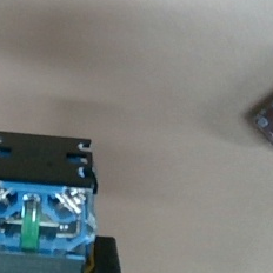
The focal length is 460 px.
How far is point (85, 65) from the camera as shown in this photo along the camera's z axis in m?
0.24

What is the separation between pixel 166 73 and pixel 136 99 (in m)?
0.02

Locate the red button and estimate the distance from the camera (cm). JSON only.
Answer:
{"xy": [32, 219], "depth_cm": 13.2}

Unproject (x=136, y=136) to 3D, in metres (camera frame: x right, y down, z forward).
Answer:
(-0.001, 0.000, 0.252)

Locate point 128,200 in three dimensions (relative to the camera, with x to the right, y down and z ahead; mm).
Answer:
(-5, 36, 264)

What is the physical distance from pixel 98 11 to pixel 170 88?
0.183 ft

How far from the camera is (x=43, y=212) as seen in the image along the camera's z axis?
133mm

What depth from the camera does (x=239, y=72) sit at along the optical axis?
246 millimetres

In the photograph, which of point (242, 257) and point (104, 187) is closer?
point (104, 187)

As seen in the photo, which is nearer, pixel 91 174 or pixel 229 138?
pixel 91 174

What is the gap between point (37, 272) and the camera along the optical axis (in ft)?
0.45

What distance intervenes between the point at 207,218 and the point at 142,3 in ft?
0.42

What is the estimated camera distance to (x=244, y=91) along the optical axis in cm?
25.0

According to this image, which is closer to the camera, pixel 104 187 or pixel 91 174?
pixel 91 174

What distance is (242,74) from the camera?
246 millimetres

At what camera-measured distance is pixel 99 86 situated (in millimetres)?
241

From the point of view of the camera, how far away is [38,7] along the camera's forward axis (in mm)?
223

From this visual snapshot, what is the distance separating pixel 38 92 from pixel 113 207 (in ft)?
0.26
